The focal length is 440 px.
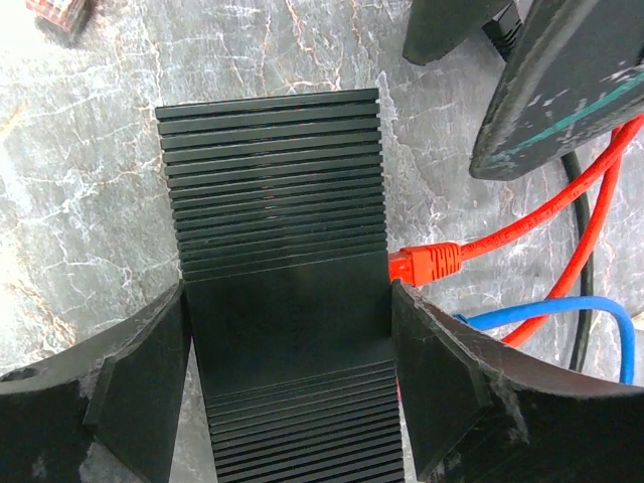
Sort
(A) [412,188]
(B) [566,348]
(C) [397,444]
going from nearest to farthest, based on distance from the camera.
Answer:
(C) [397,444]
(A) [412,188]
(B) [566,348]

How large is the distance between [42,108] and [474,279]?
19.2 cm

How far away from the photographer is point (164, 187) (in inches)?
5.69

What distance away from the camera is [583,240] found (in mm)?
206

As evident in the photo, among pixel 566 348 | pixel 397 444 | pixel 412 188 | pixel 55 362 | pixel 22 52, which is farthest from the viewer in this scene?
pixel 566 348

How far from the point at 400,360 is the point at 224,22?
0.125 meters

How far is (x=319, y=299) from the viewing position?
0.451 feet

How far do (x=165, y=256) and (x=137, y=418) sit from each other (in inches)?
2.78

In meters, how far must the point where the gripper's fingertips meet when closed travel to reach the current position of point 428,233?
0.080

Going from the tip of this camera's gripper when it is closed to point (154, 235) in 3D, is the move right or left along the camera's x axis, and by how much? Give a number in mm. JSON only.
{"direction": "left", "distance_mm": 47}

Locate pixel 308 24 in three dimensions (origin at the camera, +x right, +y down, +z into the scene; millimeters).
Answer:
(-5, -80, 160)

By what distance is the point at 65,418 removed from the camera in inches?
2.30

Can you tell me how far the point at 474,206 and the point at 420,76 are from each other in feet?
0.217

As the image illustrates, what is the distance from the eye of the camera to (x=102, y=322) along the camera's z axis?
0.141 meters

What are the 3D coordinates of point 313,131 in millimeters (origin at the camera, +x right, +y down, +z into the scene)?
(-3, -32, 128)

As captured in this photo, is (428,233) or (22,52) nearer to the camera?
(22,52)

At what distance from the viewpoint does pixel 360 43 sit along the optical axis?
0.172m

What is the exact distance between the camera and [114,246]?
0.139 meters

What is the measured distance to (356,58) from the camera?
0.172m

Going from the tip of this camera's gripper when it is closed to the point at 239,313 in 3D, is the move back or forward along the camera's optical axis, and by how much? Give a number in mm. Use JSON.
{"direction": "back", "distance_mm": 18}

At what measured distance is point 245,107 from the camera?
4.78 inches

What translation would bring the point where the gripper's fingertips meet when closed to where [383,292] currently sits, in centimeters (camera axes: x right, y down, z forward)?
(3.0, -0.1, -0.6)

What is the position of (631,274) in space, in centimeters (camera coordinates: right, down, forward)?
(19.2, 2.0, 28.0)

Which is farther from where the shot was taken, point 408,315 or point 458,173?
point 458,173

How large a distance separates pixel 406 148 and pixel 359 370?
96mm

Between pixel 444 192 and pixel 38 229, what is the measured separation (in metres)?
0.161
